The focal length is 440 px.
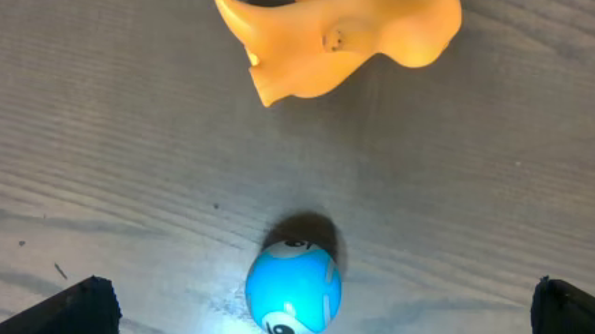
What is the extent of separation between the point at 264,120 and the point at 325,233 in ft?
0.295

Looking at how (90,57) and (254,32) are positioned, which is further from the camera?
(90,57)

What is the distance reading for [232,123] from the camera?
12.32 inches

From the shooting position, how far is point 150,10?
0.315 meters

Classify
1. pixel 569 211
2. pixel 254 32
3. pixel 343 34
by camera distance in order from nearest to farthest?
1. pixel 343 34
2. pixel 254 32
3. pixel 569 211

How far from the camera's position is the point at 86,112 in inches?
12.45

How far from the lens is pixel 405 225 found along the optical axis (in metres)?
0.309

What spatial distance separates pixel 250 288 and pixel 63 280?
14.4 cm

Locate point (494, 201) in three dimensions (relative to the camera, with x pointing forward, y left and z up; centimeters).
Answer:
(30.7, -13.9, -2.4)

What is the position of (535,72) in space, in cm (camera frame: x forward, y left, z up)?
(30.5, -17.1, 6.7)

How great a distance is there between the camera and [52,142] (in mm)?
317

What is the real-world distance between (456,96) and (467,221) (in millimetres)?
89

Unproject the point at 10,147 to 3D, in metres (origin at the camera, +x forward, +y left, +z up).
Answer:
(0.318, 0.201, 0.014)

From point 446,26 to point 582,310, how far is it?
0.715 feet

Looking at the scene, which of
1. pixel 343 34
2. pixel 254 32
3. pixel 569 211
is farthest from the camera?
pixel 569 211

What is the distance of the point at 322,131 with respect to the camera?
0.311m

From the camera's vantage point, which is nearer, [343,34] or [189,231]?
[343,34]

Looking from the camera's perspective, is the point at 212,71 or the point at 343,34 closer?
the point at 343,34

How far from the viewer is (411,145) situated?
12.15 inches

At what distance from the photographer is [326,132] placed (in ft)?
1.019

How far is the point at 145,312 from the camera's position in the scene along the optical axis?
1.033 ft

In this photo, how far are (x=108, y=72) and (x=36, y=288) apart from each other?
157mm
